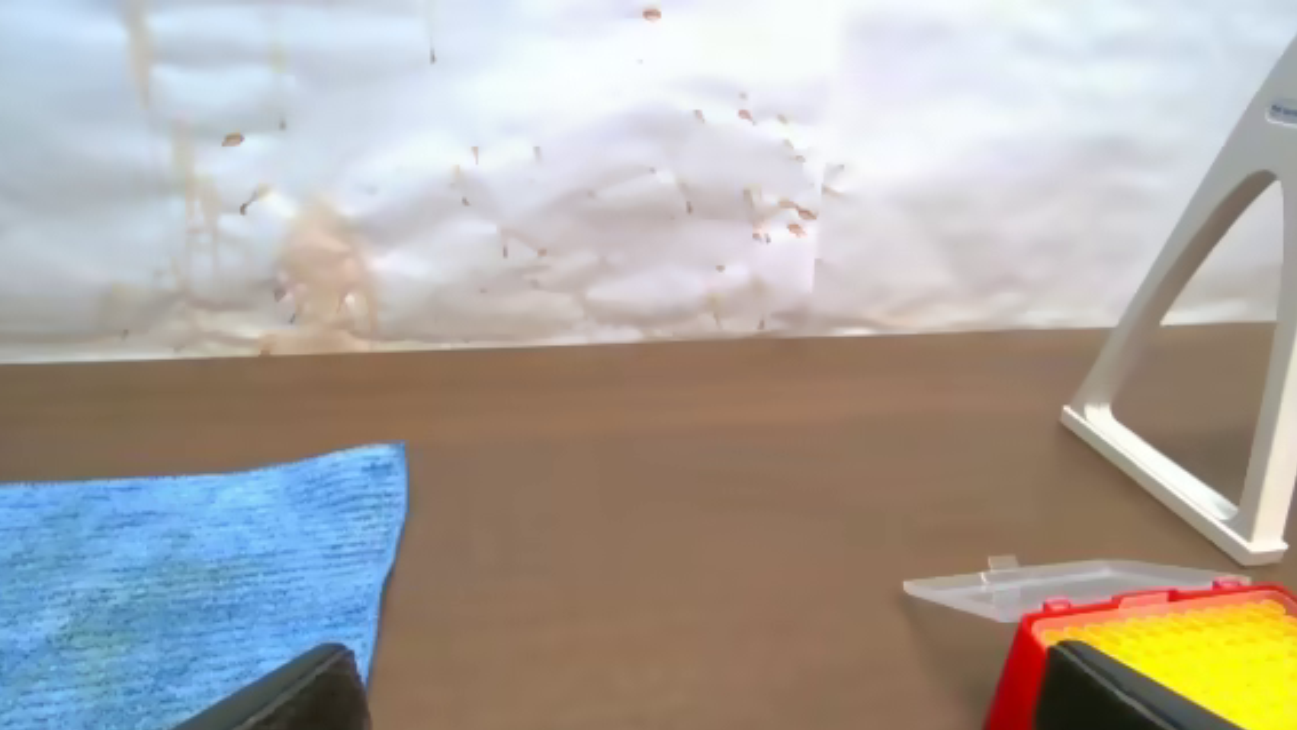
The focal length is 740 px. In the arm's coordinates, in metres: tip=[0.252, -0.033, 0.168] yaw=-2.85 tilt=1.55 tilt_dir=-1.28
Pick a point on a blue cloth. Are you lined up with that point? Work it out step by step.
Blue cloth: pixel (156, 584)
Spot straight below the gripper: below the picture
Gap right in the picture ≈ -0.249 m
Gap up in the picture ≈ 0.183 m
Picture right, in the arm's axes = (cos(yaw), sin(yaw)) = (cos(-2.85), sin(-2.85)) = (-0.958, -0.287)
Picture up, in the arm's axes = (-sin(yaw), cos(yaw)) = (0.287, -0.958)
Move = gap right × picture right + gap up × picture up = -0.249 × (-0.958, -0.287) + 0.183 × (0.287, -0.958) = (0.291, -0.104) m
Target = tip + move = (0.252, -0.033) + (0.291, -0.104) = (0.543, -0.137) m
Length of the move = √(0.291² + (-0.104)²) = 0.309 m
Lined up (within 0.02 m)? 0.309 ≥ 0.02, so no
